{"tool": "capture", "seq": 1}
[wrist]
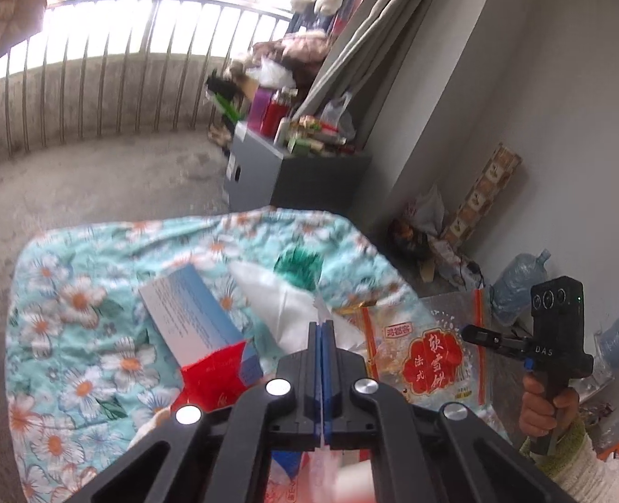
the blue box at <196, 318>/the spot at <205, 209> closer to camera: blue box at <196, 318>
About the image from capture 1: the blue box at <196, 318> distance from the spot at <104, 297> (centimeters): 13
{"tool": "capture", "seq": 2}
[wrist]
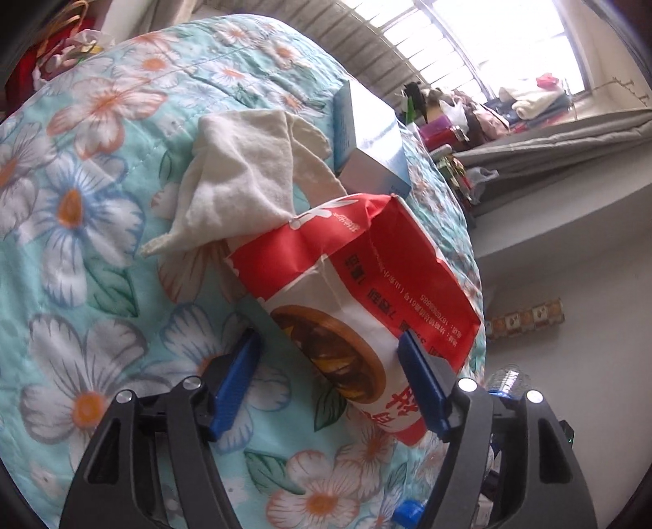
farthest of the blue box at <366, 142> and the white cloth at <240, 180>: blue box
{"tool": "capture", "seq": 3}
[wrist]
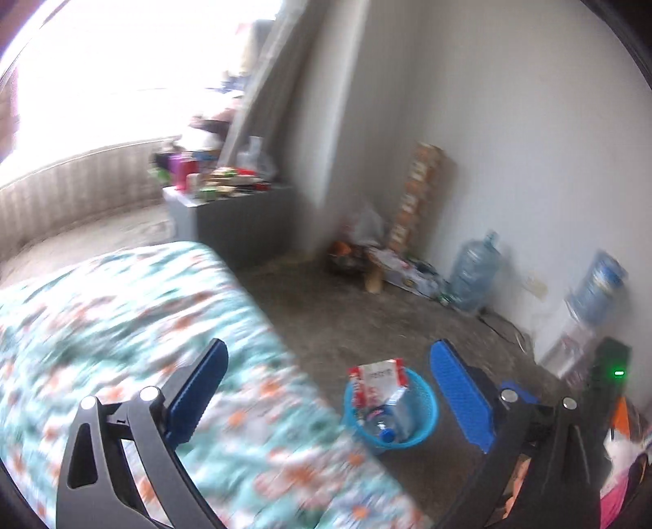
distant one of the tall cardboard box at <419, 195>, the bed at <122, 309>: tall cardboard box
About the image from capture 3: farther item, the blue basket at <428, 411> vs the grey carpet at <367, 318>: grey carpet
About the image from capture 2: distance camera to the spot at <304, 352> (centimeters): 11
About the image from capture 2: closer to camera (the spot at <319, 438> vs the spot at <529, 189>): spot at <319, 438>
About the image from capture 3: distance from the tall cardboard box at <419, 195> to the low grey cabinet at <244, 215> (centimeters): 95
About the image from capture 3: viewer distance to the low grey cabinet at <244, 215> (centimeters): 109
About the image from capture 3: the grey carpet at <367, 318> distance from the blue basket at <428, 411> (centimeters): 60
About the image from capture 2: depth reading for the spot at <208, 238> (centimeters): 9
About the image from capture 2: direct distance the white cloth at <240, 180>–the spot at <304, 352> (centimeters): 8
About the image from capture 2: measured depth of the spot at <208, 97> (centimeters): 13
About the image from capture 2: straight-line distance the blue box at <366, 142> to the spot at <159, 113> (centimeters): 16
